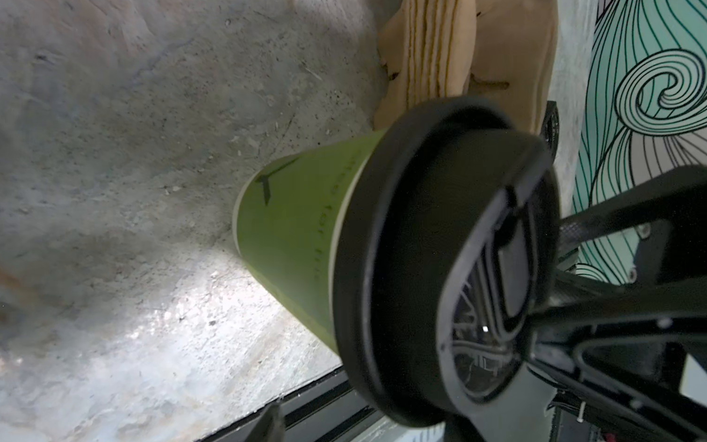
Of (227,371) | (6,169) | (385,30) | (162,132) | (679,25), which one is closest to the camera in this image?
(6,169)

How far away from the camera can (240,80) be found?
0.496ft

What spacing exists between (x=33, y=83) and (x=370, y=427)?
0.853 feet

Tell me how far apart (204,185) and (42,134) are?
0.053 meters

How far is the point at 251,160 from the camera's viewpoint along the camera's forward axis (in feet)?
0.520

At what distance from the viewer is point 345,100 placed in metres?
0.192

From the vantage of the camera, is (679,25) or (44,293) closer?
(44,293)

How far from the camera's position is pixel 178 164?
0.451 feet

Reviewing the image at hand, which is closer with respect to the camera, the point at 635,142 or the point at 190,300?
the point at 190,300

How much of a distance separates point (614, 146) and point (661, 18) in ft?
0.571

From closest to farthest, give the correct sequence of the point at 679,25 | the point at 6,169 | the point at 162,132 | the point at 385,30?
the point at 6,169, the point at 162,132, the point at 385,30, the point at 679,25

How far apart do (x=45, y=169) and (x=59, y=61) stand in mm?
35

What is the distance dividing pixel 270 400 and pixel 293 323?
4.3 centimetres

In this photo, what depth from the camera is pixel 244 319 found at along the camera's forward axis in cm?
16.4

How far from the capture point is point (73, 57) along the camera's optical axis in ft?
0.373

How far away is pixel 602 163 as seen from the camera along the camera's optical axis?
0.549 m

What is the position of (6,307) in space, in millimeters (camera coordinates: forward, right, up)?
(108, -119, -28)

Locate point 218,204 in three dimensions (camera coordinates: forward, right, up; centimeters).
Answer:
(15.0, -6.4, 0.7)

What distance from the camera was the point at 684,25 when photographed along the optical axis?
0.467 meters

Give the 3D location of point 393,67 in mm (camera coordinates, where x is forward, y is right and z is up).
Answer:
(197, 24, 86)

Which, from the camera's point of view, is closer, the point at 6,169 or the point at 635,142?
the point at 6,169

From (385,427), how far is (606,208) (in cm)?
21.6

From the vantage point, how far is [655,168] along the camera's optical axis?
1.646 feet
